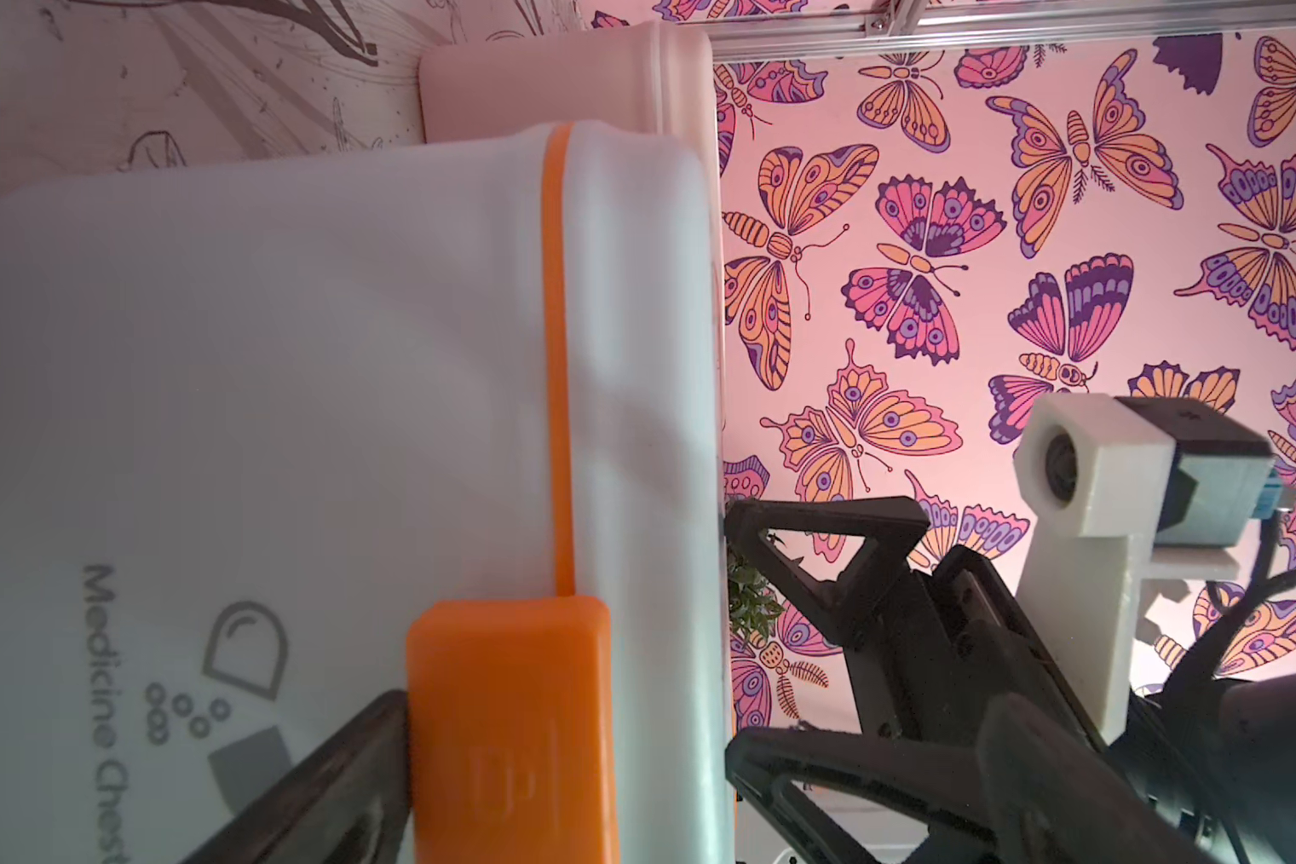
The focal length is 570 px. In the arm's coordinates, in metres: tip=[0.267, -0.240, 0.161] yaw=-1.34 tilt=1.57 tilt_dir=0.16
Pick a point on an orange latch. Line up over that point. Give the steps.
Orange latch: at (508, 751)
Spot straight below the gripper: (260, 749)
Gap right in the image: about -0.013 m (as if seen from straight overhead; perspective puts the point's pixel right of the landing spot)
Gap up in the image: about -0.010 m
Image right, in the arm's axes = (cos(yaw), sin(yaw)) = (cos(-1.34), sin(-1.34)) = (0.229, -0.973)
Image up, in the arm's axes = (-sin(yaw), cos(yaw)) = (0.973, 0.229)
Move = gap right * image right + gap up * image up = -0.013 * (0.229, -0.973) + (-0.010) * (0.973, 0.229) = (-0.013, 0.010) m
New position = tip + move = (0.267, -0.240) + (-0.013, 0.010) = (0.254, -0.230) m
Distance to move = sqrt((-0.013)^2 + 0.010^2) = 0.016 m
Already lined up (within 0.02 m)? 0.016 < 0.02, so yes
